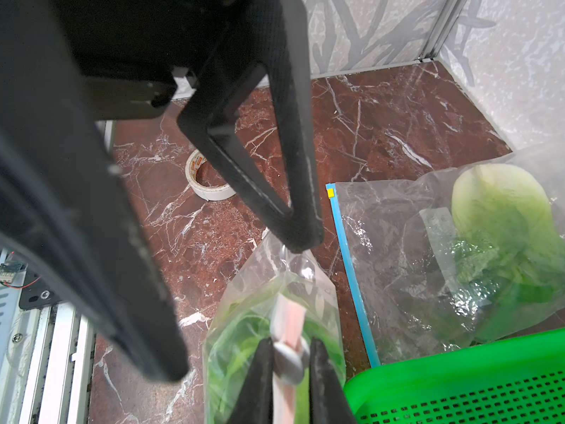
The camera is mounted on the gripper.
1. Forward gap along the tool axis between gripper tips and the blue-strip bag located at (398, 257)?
22.1 centimeters.
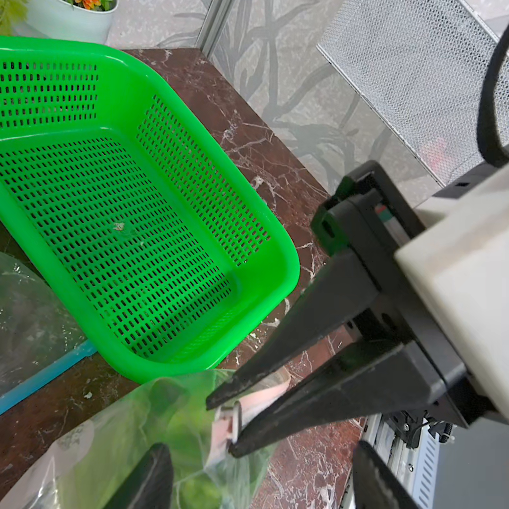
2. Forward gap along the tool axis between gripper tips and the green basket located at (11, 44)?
33.8 centimeters.
